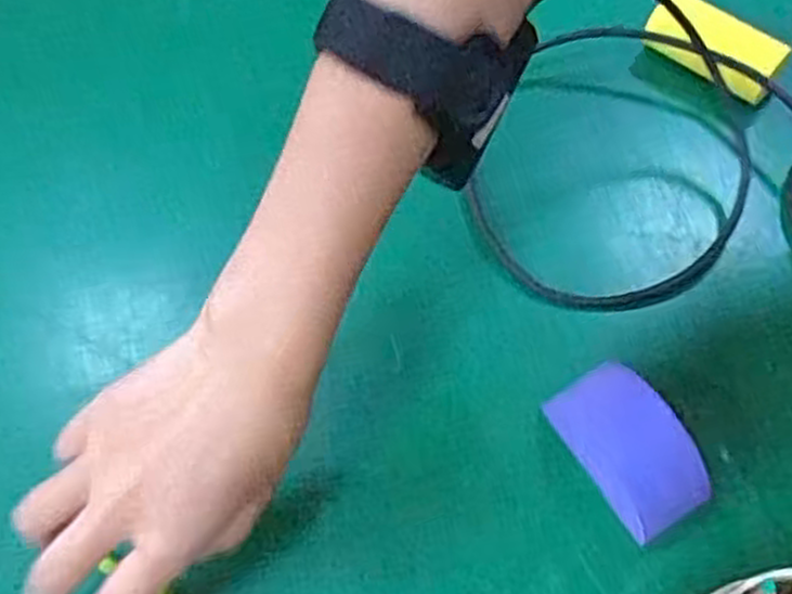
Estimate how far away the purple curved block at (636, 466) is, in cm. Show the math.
Edge pixels: (582, 376), (685, 519)
Real size ~ 7.7 cm
Size in the image = sqrt((685 - 582)**2 + (519 - 376)**2) = 176 px
Focal length ~ 860 px
Depth = focal length * real size / size in the image = 860 * 7.7 / 176 = 37.6 cm
